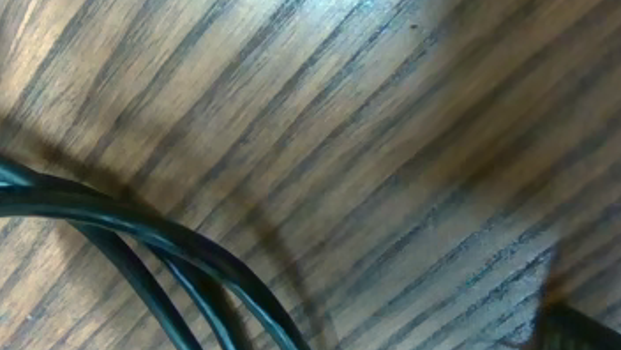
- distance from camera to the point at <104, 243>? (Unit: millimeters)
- It's about 111 mm away.
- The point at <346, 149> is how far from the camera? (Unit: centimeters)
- About 9.5 cm from the camera.
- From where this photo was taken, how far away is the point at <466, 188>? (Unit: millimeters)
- I'd say 93 mm.
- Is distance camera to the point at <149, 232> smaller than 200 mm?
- Yes
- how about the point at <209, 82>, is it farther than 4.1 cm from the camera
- Yes
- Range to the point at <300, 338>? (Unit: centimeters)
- It's 11.1 cm away.
